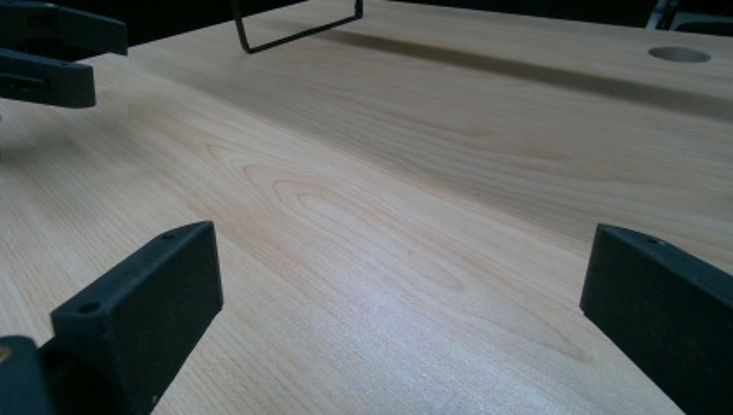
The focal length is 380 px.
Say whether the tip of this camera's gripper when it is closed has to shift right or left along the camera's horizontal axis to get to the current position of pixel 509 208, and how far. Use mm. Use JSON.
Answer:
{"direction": "right", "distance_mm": 59}

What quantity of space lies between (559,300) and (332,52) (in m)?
0.325

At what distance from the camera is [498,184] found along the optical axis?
19.3 centimetres

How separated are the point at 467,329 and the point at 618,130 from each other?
18.3cm

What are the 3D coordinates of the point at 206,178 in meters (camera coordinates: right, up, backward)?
(-0.087, 0.016, -0.205)

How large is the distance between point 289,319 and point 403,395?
0.152ft

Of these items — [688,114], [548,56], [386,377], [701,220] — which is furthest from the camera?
[548,56]

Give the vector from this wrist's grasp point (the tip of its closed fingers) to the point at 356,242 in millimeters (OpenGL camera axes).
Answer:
(-13, -6, -49)

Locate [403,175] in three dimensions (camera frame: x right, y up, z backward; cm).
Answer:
(2.1, 1.8, -20.3)

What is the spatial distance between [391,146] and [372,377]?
0.145 metres

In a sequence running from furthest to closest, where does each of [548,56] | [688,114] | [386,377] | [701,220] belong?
1. [548,56]
2. [688,114]
3. [701,220]
4. [386,377]

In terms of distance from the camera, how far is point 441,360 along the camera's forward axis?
118mm

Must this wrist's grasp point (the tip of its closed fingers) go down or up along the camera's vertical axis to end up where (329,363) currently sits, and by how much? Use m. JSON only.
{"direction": "down", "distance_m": 0.041}

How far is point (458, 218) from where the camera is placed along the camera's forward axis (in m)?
0.173

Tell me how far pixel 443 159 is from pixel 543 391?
13.3 cm

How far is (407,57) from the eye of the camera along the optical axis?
1.162 ft

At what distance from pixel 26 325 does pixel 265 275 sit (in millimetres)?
80

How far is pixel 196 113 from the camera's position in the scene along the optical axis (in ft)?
0.904

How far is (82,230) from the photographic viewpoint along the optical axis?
0.566ft

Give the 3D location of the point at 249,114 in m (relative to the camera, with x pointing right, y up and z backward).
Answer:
(-0.084, 0.068, -0.271)

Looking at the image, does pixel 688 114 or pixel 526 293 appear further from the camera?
pixel 688 114

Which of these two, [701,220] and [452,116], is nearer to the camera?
[701,220]

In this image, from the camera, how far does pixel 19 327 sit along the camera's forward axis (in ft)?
0.415

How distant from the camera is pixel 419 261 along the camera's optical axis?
15.2 cm

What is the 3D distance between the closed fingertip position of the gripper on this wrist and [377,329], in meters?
0.036

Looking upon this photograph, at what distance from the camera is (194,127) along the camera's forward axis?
10.17 inches

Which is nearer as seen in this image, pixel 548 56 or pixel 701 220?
pixel 701 220
